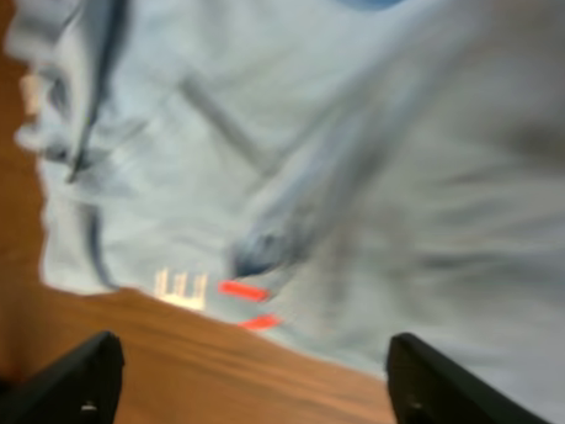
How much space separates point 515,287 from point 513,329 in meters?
0.02

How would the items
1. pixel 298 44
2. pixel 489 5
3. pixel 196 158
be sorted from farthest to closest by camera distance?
pixel 196 158
pixel 298 44
pixel 489 5

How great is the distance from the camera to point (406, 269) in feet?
0.68

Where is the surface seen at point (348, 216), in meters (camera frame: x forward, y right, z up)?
(0.211, 0.034, -0.002)

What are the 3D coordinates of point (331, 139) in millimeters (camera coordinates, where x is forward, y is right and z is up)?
(200, 24, 36)

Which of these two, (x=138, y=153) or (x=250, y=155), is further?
(x=138, y=153)

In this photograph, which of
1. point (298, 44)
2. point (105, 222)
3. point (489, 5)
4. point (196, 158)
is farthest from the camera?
point (105, 222)

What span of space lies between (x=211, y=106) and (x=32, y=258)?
10.09 inches

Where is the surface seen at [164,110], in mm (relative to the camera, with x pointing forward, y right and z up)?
(206, -63, 54)

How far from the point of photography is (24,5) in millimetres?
249

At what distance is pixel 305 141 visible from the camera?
197mm

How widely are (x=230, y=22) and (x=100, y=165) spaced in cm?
11.4

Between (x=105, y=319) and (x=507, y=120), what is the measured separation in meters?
0.32

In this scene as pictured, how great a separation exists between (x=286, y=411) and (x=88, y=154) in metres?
0.21

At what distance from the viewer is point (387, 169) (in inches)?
7.67

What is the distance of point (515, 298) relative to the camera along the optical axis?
19.3 centimetres

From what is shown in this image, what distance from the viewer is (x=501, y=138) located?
172 mm

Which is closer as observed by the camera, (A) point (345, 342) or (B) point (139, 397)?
(A) point (345, 342)

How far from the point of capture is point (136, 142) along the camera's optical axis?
219mm

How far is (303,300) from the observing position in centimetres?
23.4

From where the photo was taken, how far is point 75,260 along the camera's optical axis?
10.64 inches

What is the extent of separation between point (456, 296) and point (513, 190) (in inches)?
2.31

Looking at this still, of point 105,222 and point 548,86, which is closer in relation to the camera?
point 548,86
